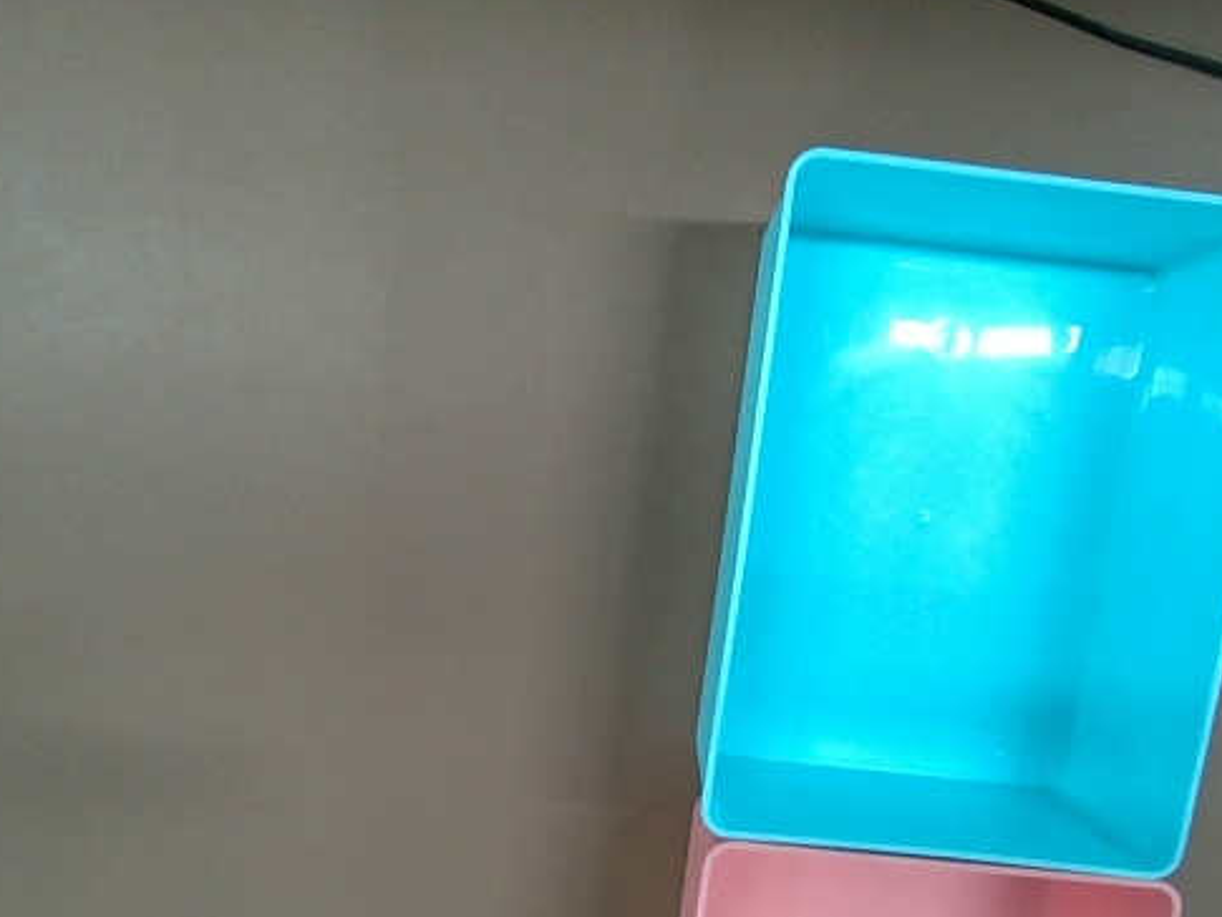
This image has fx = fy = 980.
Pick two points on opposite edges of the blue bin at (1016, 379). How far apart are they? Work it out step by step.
Actual size: about 32.4 cm
Edge pixels: (959, 854), (1048, 177)
Size in pixels = sqrt((1048 - 959)^2 + (854 - 177)^2) = 683 px
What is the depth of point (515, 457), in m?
0.545
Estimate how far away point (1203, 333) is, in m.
0.494
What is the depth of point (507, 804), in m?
0.579
